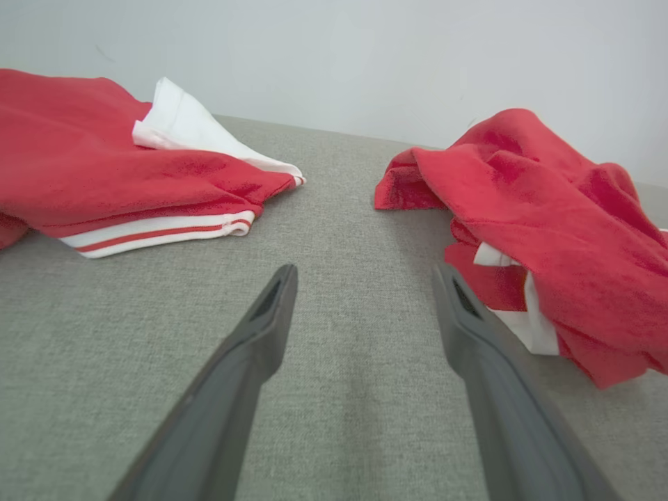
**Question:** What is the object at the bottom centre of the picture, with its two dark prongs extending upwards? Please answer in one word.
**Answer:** Gripper

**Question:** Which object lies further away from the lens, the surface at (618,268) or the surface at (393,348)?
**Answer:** the surface at (393,348)

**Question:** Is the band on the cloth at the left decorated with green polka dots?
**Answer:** No, it is striped.

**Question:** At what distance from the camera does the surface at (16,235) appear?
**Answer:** roughly 16.9 centimetres

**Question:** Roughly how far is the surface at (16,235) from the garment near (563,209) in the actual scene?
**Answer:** roughly 25.6 centimetres

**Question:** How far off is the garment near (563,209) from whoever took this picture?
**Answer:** roughly 14.0 centimetres

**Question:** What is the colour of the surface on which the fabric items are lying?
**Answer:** Grey

